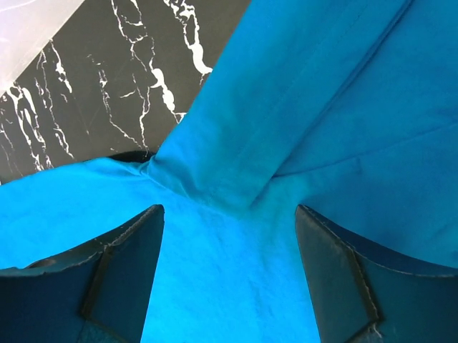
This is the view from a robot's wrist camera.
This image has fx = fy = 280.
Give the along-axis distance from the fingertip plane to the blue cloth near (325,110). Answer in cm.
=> 2.4 centimetres
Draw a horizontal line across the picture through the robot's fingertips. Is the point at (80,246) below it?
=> yes
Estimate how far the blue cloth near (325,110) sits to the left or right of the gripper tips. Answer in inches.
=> 1.8 inches right
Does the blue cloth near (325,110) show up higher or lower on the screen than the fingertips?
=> higher
